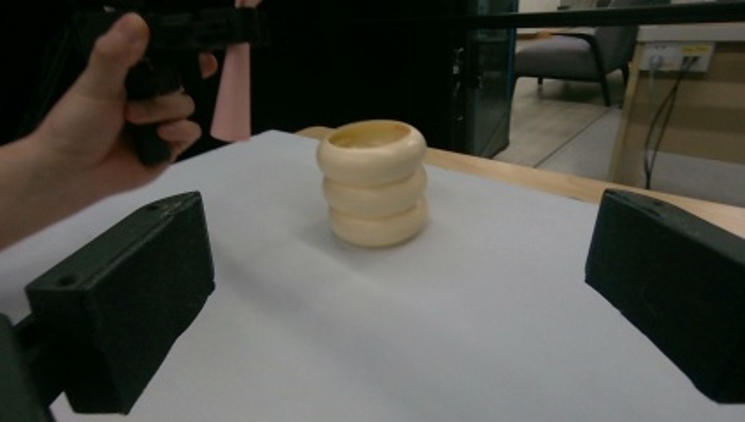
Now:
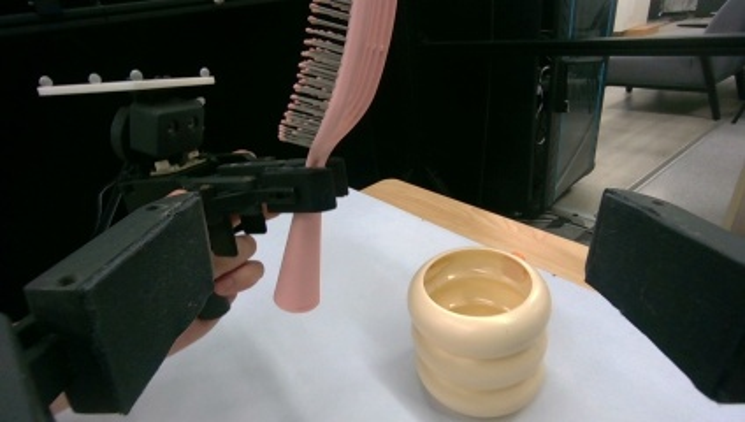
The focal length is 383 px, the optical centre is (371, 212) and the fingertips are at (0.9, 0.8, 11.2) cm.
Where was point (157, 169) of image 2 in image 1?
[106, 11]
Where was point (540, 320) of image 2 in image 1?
[417, 151]
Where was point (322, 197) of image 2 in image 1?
[249, 31]
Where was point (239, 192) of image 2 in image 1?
[180, 22]
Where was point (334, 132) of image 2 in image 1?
out of view
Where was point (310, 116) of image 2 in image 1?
out of view
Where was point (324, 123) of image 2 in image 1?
out of view
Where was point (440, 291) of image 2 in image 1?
[344, 144]
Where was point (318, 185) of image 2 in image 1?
[246, 19]
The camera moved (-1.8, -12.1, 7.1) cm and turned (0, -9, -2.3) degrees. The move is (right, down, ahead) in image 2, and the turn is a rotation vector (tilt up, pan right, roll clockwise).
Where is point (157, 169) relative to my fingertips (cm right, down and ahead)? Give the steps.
In image 1: (106, 11)
Lens distortion: small
Without the rotation = (106, 11) rotated by (0, 9, 2.3) degrees = (194, 20)
Disparity in y = 20 - 169 = -149 px
Pixels from centre = 20 - 212 = -192 px
Depth = (focal length * move down - pixels from centre * move ahead) / disparity = (383 * (-12.1) - (-192) * 7.1) / (-149) = (-4634.3 - (-1363.2)) / (-149) = -3271.1 / (-149) = 22.0 cm
Right of the camera = (x - centre x) * depth / focal length = (157 - 371) * 22.0 / 383 = -12.3 cm
Down from the camera = (y - centre y) * depth / focal length = (169 - 212) * 22.0 / 383 = -2.5 cm
Offset = (right, down, depth) - fingertips = (-12.3, -2.5, 22.0) - (0.9, 0.8, 11.2) = (-13.2, -3.3, 10.8) cm
Between the fingers? no
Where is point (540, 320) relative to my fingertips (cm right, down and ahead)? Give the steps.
In image 1: (417, 151)
Lens distortion: small
Without the rotation = (417, 151) rotated by (0, 9, 2.3) degrees = (482, 152)
Disparity in y = 152 - 320 = -168 px
Pixels from centre = 152 - 212 = -60 px
Depth = (focal length * move down - pixels from centre * move ahead) / disparity = (383 * (-12.1) - (-60) * 7.1) / (-168) = (-4634.3 - (-426)) / (-168) = -4208.3 / (-168) = 25.0 cm
Right of the camera: about 11.1 cm
Down from the camera: about 7.2 cm
Offset = (right, down, depth) - fingertips = (11.1, 7.2, 25.0) - (0.9, 0.8, 11.2) = (10.2, 6.4, 13.8) cm
Between the fingers? no
